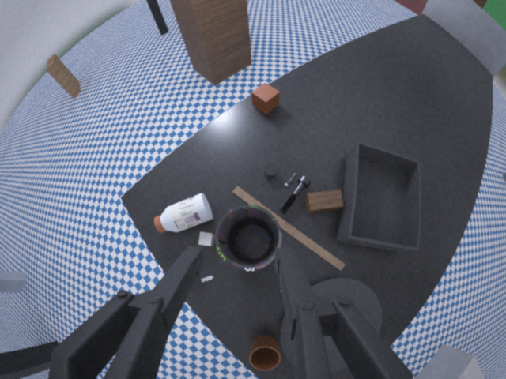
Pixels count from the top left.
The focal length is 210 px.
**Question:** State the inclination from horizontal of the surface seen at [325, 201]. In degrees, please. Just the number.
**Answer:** 0

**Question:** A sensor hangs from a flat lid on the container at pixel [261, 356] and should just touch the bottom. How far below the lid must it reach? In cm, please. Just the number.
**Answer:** 5.1

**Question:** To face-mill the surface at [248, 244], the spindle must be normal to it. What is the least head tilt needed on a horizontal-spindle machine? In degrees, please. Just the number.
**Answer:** 90

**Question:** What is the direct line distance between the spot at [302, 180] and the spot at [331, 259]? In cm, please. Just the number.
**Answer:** 14.9

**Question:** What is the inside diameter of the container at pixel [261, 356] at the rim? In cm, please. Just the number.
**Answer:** 4.3

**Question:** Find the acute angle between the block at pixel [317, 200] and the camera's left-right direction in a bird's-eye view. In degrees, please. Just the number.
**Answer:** 5

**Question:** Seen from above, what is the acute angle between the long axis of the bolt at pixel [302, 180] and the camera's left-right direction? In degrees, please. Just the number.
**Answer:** 53

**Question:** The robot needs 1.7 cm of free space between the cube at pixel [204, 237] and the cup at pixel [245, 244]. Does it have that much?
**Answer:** yes

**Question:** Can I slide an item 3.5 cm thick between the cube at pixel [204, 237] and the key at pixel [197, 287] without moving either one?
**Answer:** yes

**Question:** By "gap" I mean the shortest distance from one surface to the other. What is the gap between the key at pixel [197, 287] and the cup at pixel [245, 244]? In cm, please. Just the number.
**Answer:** 6.0

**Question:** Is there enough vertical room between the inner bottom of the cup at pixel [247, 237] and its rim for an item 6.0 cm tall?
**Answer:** yes

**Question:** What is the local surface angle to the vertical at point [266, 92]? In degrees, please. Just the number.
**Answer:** 90

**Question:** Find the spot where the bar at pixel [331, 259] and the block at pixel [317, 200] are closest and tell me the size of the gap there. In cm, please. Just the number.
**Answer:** 3.5

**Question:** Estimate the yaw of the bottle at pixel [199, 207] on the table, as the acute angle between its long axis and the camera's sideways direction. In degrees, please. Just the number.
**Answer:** 21

